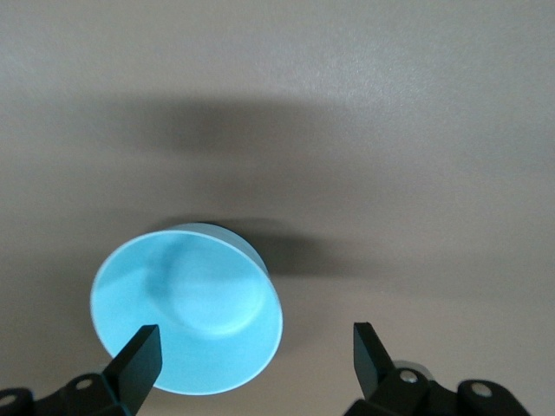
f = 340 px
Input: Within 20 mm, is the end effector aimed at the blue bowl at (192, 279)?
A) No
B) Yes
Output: A
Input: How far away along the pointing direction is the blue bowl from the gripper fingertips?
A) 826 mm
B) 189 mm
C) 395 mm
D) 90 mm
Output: D
